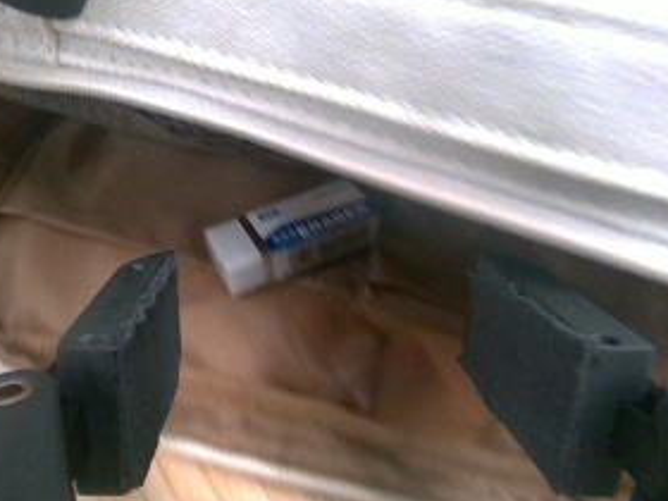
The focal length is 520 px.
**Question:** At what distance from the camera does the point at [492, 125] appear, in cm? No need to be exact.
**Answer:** 7

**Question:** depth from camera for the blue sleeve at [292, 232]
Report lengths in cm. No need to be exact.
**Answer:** 14

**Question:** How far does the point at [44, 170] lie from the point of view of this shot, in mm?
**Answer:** 156

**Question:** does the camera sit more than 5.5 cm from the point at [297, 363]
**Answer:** Yes

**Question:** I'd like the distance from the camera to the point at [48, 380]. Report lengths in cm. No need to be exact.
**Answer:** 6

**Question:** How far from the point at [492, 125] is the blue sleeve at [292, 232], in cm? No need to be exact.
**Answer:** 7

